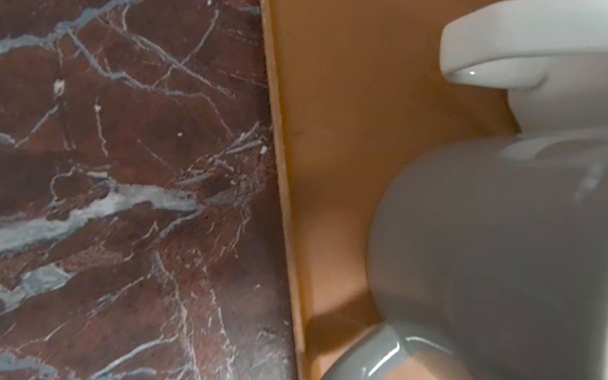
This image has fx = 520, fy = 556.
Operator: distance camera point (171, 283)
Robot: The distance from the camera to point (171, 283) is 0.180 m.
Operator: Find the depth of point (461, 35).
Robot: From where the picture was taken, point (461, 35) is about 0.156 m away.
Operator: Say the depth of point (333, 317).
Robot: In this image, the depth of point (333, 317) is roughly 0.186 m.
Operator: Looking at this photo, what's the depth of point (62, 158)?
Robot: In this image, the depth of point (62, 158) is roughly 0.173 m.
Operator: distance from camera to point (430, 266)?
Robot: The camera is separated from point (430, 266) by 0.142 m.
